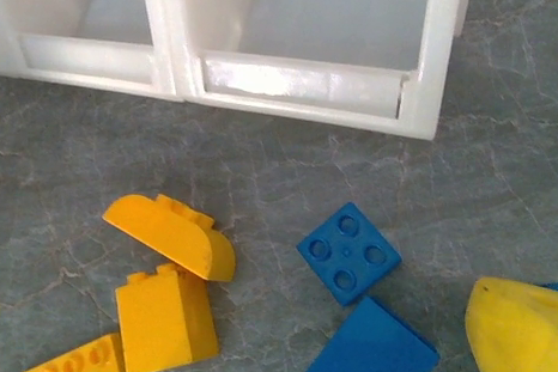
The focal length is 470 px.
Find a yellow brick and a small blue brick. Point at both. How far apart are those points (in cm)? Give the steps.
Yellow brick: at (163, 308), depth: about 20.4 cm
Small blue brick: at (350, 255), depth: about 19.5 cm
Offset across the image: about 8.3 cm
Depth offset = 20.4 - 19.5 = 0.9 cm
Distance = sqrt(offset across the image^2 + depth offset^2) = sqrt(8.3^2 + 0.9^2) = 8.3 cm
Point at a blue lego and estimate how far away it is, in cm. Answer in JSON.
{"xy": [376, 361], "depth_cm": 16.8}
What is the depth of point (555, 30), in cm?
21.4
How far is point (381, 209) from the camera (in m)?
0.216
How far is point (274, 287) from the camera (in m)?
0.221
